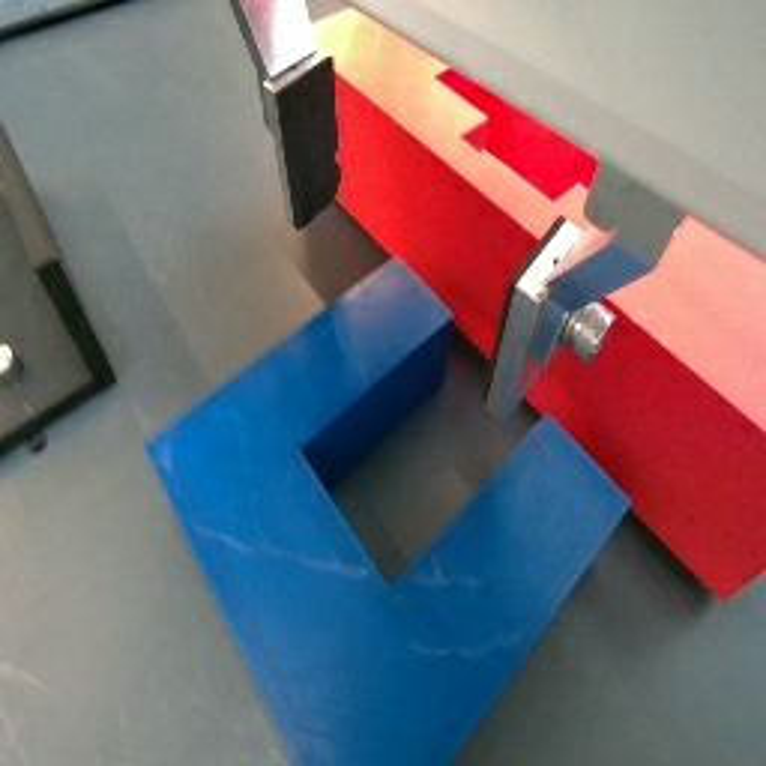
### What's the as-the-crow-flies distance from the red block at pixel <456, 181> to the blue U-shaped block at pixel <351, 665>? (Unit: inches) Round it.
5 in.

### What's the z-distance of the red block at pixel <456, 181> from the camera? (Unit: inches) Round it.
6 in.

